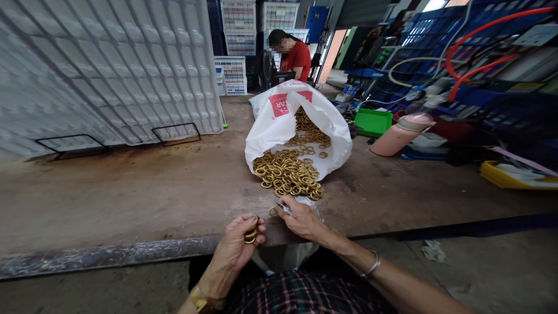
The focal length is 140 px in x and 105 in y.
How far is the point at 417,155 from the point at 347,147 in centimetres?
39.5

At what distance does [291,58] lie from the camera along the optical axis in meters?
1.437

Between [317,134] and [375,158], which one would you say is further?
[317,134]

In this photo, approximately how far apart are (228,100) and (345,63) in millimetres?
703

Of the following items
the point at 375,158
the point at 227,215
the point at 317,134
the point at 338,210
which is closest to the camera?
the point at 227,215

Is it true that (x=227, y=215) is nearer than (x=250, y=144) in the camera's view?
Yes

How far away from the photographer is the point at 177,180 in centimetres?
38.5

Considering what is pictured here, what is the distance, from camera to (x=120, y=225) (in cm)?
27.0

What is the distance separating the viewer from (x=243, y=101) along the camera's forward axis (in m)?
0.960

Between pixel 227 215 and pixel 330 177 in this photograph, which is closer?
pixel 227 215

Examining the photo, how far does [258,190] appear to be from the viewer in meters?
0.396

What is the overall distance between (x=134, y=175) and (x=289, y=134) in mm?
508

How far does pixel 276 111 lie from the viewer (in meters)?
0.526

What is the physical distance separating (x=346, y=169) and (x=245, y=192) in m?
0.350

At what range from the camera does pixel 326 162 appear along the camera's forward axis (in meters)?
0.528

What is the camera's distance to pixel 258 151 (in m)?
0.407

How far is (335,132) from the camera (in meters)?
0.406

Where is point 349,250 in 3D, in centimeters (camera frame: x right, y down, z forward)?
(11.1, 20.1, 24.5)

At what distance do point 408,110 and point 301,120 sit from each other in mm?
373

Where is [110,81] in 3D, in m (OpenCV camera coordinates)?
(-0.427, -0.256, 0.301)

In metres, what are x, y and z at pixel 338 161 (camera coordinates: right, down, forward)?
(0.154, 0.017, 0.408)

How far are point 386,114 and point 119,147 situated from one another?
4.059 ft

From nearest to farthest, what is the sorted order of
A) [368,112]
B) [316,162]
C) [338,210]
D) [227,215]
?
[227,215] → [338,210] → [316,162] → [368,112]
